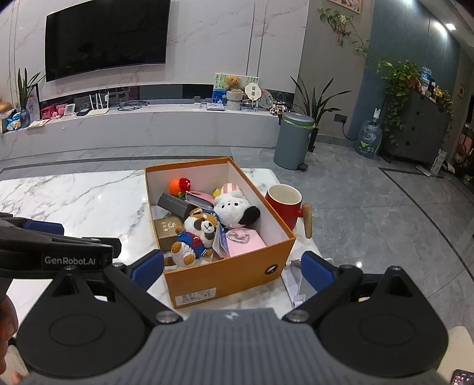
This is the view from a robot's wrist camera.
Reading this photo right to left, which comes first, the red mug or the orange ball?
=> the red mug
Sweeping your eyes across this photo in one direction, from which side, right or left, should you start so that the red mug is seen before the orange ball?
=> right
